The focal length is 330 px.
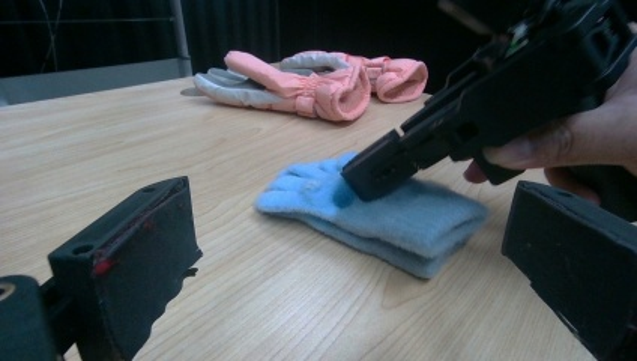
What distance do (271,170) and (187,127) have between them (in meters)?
0.135

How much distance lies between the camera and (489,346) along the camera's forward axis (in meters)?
0.142

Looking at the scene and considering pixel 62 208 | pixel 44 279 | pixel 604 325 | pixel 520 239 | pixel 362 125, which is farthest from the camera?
pixel 362 125

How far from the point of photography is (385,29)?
2.635 feet

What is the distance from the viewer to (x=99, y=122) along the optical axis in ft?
1.140

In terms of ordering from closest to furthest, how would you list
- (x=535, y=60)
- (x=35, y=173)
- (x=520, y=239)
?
(x=520, y=239) < (x=535, y=60) < (x=35, y=173)

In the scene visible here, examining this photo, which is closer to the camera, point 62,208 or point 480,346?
point 480,346

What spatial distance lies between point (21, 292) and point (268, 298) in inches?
4.57

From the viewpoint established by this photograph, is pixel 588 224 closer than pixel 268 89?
Yes

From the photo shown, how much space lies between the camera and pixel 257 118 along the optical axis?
0.375 meters

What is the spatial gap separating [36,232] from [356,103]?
1.010ft

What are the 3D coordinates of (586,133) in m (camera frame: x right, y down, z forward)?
(0.112, -0.020, 0.135)

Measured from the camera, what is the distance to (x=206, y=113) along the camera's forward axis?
15.00 inches

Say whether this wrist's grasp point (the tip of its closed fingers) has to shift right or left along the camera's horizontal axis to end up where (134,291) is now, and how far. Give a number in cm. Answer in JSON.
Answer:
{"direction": "left", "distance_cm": 4.6}

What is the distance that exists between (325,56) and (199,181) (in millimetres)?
234

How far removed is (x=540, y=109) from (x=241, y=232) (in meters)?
0.167

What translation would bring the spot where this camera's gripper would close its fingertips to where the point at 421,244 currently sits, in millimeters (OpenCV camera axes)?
(43, 25, 52)

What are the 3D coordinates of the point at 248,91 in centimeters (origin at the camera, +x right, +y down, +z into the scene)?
(-8.2, -10.6, 38.3)

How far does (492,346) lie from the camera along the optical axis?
142mm

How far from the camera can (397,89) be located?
17.28 inches

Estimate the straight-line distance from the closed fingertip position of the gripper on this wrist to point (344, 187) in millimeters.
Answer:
93

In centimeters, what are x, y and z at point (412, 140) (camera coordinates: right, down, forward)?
(4.7, -2.0, 16.3)

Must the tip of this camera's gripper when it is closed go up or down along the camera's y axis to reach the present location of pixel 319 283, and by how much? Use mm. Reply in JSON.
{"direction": "down", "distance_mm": 46}

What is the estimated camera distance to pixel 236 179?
0.843 feet

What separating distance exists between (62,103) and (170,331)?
39.1 cm

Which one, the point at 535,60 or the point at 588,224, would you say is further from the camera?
the point at 535,60

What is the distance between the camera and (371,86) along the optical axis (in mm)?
450
